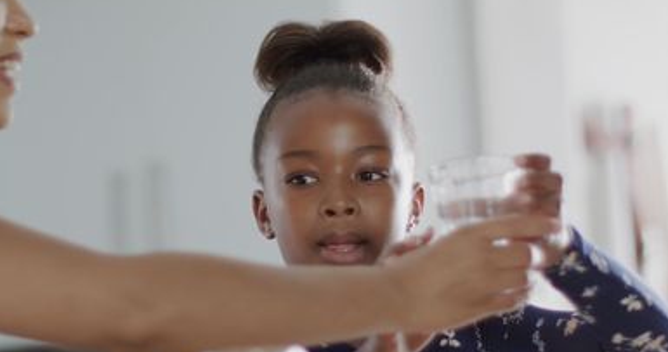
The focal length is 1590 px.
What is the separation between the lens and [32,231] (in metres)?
1.13

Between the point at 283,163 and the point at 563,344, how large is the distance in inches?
15.8

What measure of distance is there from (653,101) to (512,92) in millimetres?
2002

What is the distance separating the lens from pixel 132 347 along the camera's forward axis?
1.13 m

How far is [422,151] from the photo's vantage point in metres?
3.37

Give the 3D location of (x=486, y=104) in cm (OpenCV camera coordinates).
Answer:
(33, -16, 349)

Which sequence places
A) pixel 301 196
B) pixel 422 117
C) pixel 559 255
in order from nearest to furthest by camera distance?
pixel 559 255, pixel 301 196, pixel 422 117

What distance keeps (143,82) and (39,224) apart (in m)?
0.48

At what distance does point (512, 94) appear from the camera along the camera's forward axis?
11.6 ft

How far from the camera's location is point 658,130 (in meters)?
5.39

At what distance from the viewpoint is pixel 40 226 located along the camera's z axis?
3991 mm

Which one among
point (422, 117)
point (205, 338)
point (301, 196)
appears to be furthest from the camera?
point (422, 117)

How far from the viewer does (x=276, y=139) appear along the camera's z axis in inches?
77.5

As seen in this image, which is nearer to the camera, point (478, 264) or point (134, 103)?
point (478, 264)

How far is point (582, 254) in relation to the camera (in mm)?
1546

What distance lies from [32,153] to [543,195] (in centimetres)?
299

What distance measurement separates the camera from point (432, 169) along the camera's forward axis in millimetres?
1195

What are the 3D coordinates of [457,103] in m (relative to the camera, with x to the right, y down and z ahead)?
(0.27, -0.16, 3.49)

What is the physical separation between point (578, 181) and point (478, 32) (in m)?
1.76

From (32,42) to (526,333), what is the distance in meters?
2.46

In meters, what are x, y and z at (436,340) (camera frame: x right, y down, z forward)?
(0.12, 0.19, 1.86)

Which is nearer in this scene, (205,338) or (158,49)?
(205,338)
